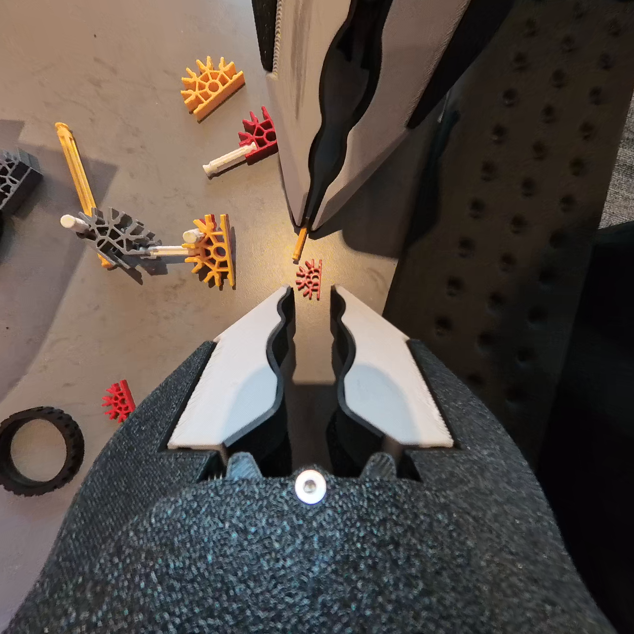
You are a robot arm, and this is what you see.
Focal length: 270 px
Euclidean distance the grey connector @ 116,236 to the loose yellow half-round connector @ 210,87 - 10.4 centimetres.
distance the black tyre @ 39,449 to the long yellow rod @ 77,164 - 16.0 centimetres.
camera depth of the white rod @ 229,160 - 15.3 centimetres.
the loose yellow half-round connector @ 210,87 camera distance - 15.6 centimetres.
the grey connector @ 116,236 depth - 13.6 centimetres.
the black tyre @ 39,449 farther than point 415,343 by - 5.2 centimetres.
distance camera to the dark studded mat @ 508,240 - 14.0 centimetres.
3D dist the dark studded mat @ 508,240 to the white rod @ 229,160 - 15.9 centimetres.
